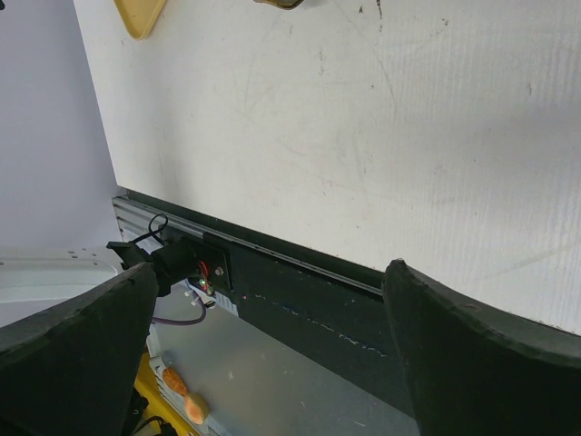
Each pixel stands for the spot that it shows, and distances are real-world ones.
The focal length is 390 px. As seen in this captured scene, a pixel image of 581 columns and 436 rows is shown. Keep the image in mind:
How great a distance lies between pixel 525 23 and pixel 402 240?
0.188 metres

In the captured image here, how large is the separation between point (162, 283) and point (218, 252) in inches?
3.95

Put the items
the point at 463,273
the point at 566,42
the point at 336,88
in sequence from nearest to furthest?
the point at 566,42
the point at 463,273
the point at 336,88

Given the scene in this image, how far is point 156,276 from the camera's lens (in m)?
0.587

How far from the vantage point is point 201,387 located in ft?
2.752

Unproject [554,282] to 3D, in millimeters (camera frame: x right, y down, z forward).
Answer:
(191, 46, 290)

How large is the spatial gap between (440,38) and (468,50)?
23 mm

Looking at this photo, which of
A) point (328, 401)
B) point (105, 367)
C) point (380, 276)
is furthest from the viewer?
point (328, 401)

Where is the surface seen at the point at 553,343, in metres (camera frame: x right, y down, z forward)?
(0.047, 0.023, 0.072)

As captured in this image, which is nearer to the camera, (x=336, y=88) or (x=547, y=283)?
(x=547, y=283)

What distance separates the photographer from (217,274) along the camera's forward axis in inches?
24.19

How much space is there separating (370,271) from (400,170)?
0.383 ft

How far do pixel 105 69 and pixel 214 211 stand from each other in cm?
35.0

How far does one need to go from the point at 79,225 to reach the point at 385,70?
2.381ft

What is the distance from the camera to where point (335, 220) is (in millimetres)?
416

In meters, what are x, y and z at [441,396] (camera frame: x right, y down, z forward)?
(0.039, 0.046, 0.102)

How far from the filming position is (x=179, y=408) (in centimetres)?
96.5

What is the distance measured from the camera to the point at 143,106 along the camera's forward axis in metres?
0.623

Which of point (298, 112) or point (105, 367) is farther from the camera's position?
point (298, 112)

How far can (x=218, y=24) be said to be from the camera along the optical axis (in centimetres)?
44.5

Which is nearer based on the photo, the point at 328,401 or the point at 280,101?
the point at 280,101

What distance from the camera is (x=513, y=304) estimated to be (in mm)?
316

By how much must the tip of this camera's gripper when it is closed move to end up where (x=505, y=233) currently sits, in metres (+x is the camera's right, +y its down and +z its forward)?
(0.170, -0.007, 0.153)

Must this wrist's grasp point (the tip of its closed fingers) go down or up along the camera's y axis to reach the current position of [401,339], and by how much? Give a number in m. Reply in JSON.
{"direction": "down", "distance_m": 0.021}

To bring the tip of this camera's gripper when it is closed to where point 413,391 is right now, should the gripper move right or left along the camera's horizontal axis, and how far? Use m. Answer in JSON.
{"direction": "right", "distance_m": 0.046}

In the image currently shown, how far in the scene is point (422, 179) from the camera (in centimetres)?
33.3

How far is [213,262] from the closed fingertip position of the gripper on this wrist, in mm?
478
